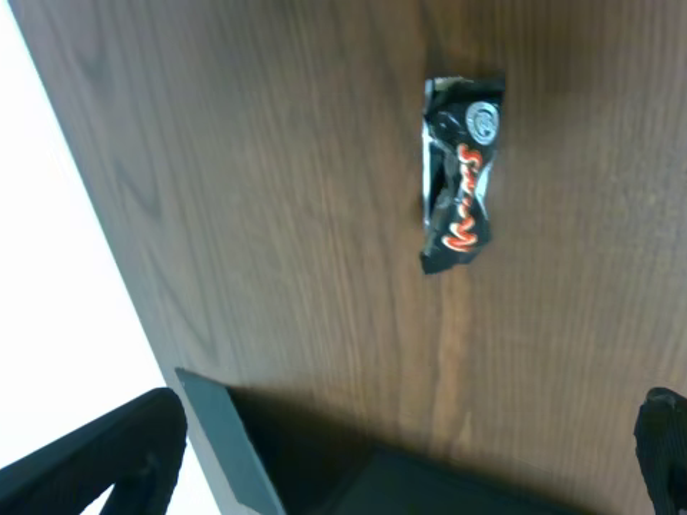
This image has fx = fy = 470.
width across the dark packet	3 centimeters
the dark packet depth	17 centimeters
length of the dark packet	8 centimeters
